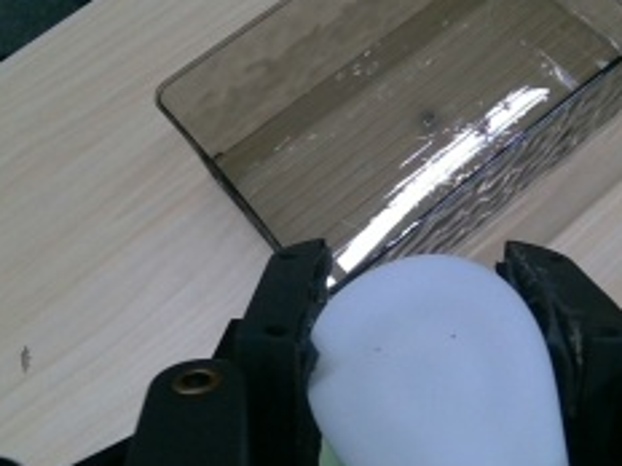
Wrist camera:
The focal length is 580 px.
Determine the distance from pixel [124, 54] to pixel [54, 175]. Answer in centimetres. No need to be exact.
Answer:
10
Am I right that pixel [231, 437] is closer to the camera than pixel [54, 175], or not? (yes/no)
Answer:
yes
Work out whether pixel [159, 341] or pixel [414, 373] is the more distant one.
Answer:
pixel [159, 341]
